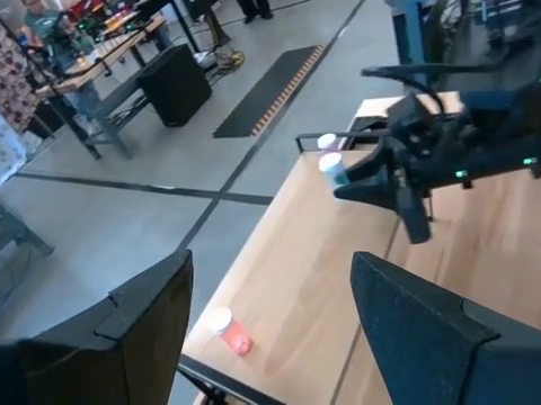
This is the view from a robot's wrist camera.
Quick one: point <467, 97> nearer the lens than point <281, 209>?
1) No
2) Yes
2
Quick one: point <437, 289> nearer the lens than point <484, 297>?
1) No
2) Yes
2
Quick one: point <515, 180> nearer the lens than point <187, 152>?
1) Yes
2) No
1
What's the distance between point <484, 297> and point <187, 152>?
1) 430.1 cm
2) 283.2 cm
2
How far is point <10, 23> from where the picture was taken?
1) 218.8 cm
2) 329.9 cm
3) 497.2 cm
2
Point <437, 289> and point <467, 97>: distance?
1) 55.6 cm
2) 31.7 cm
2
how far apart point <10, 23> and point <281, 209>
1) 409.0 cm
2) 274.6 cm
1
